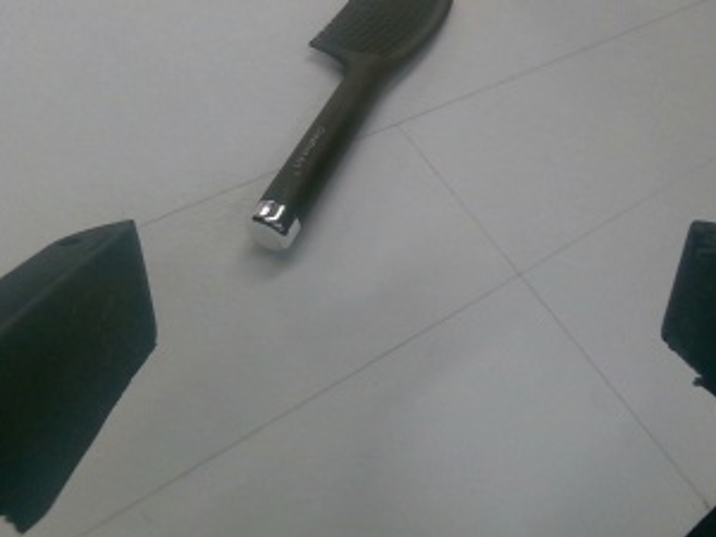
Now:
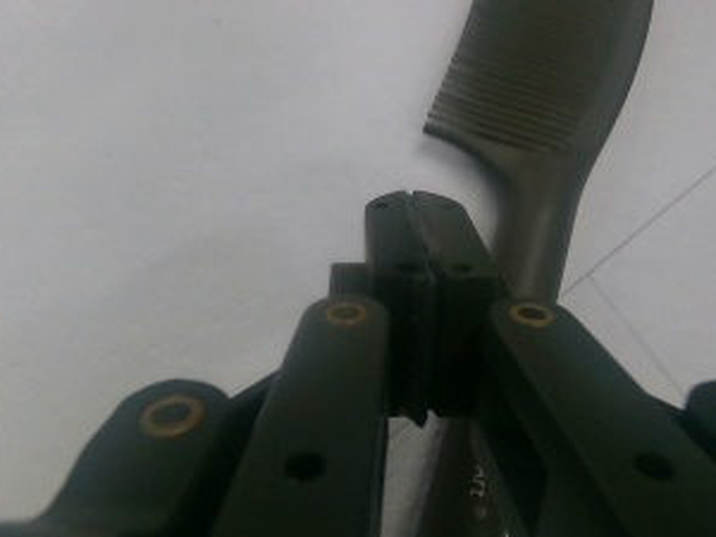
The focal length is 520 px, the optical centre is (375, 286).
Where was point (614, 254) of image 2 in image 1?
[415, 117]
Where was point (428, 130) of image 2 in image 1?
[312, 44]
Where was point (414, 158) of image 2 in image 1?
[303, 62]
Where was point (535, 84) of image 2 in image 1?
[374, 30]
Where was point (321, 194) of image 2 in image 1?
[247, 68]
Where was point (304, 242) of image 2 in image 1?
[233, 86]
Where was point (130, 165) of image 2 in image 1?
[145, 42]
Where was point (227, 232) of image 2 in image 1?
[191, 76]
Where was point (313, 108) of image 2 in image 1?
[252, 33]
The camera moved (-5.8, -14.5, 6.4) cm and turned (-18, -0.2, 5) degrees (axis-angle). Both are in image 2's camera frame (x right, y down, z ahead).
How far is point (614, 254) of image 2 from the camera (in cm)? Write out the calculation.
Same point in image 1: (415, 117)
Lens distortion: small
With the camera's turn undone = (415, 117) rotated by (18, 0.2, -5) degrees = (399, -95)
Parallax in y = -95 - 254 = -349 px
Pixels from centre = -95 - 286 = -381 px
Depth = (focal length * move down - pixels from centre * move ahead) / parallax = (520 * (-14.5) - (-381) * 6.4) / (-349) = (-7540 - (-2438.4)) / (-349) = -5101.6 / (-349) = 14.6 cm
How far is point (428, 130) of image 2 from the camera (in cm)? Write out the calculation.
Same point in image 1: (312, 44)
Lens distortion: small
With the camera's turn undone = (312, 44) rotated by (18, 0.2, -5) degrees = (265, -189)
Parallax in y = -189 - 130 = -319 px
Pixels from centre = -189 - 286 = -475 px
Depth = (focal length * move down - pixels from centre * move ahead) / parallax = (520 * (-14.5) - (-475) * 6.4) / (-319) = (-7540 - (-3040)) / (-319) = -4500 / (-319) = 14.1 cm
